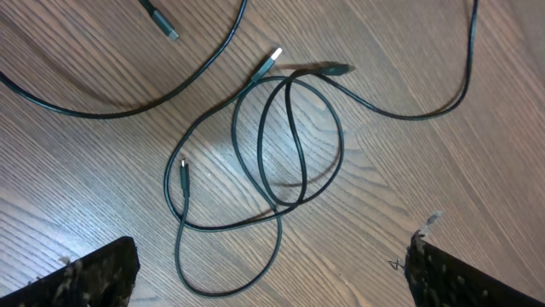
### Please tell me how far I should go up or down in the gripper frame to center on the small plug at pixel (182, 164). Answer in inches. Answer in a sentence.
For the arm to point straight at the small plug at pixel (182, 164), its up/down shift in the tool frame is 2.1 inches down.

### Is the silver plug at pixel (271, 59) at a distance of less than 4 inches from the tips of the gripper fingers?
no

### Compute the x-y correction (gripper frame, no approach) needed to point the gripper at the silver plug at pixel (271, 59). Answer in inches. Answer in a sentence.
It's 0.1 inches to the left and 1.5 inches up.

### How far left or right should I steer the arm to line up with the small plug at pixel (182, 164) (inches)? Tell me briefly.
Close to 3.5 inches to the left.

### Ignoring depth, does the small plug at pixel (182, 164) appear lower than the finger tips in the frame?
No.

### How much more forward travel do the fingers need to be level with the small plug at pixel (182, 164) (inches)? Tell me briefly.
About 6.5 inches, forward only.

